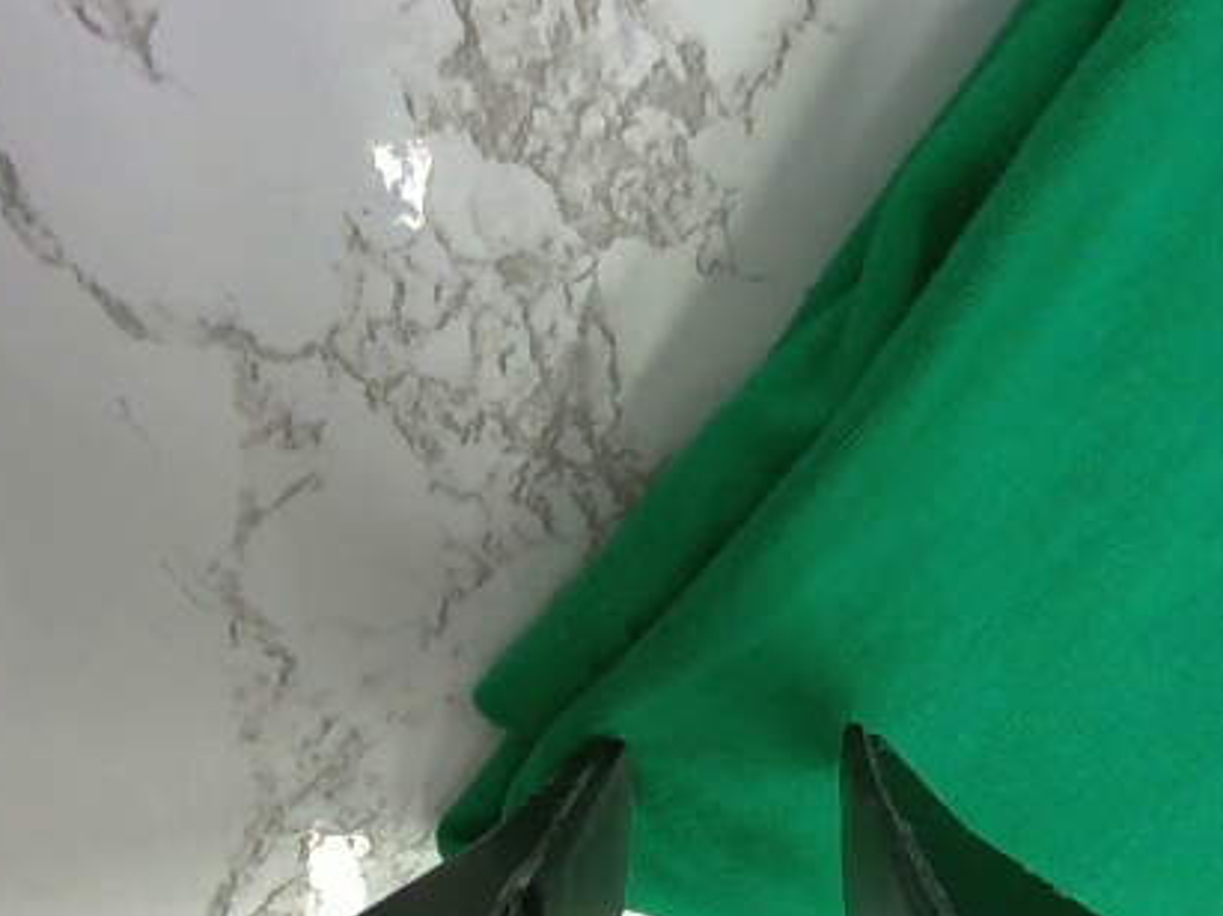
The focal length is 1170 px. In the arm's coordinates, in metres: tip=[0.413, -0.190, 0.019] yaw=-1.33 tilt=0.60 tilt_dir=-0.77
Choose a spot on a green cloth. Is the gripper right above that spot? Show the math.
Green cloth: at (1200, 459)
Going straight down, the gripper lands at: (719, 761)
Offset right in the picture: about 0.072 m
Offset up in the picture: about 0.028 m
Picture right, in the arm's axes = (cos(yaw), sin(yaw)) = (cos(-1.33), sin(-1.33)) = (0.238, -0.971)
Picture up, in the arm's axes = (-sin(yaw), cos(yaw)) = (0.971, 0.238)
Move = offset right * picture right + offset up * picture up = 0.072 * (0.238, -0.971) + 0.028 * (0.971, 0.238) = (0.044, -0.063) m
Target = tip + move = (0.413, -0.190) + (0.044, -0.063) = (0.457, -0.253) m
Distance to move = sqrt(0.044^2 + (-0.063)^2) = 0.077 m
Lined up (within 0.02 m)? 0.077 >= 0.02, so no
